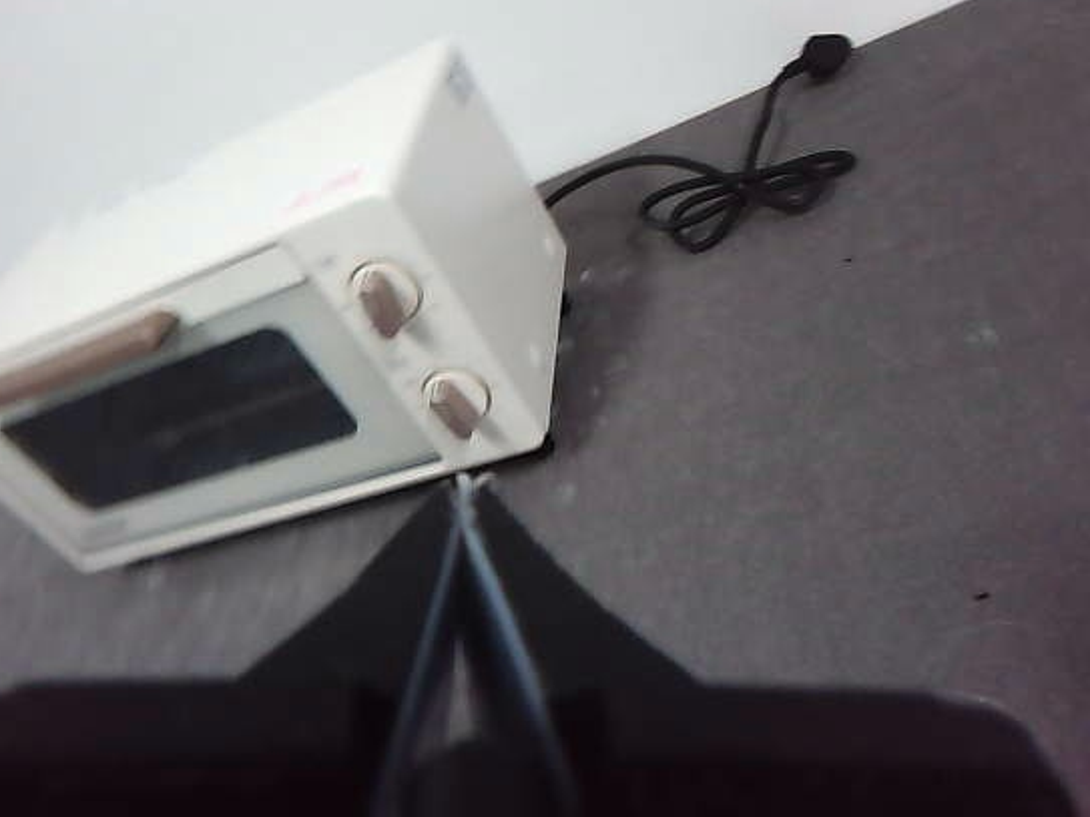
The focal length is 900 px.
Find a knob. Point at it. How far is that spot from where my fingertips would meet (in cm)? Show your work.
Where the fingertips would meet: at (465, 506), depth ≈ 13.4 cm
Knob: at (390, 294), depth ≈ 44.4 cm
Forward = object depth - fingertip depth = 44.4 - 13.4 = 31.0 cm
Right of the fingertips ≈ -3.7 cm
Down from the fingertips ≈ -4.5 cm
Total distance = √(forward² + right² + down²) = √(31.0² + (-3.7)² + (-4.5)²) = 31.5 cm
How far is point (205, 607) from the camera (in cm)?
57.6
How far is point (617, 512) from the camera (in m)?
0.475
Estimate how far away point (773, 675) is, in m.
0.367
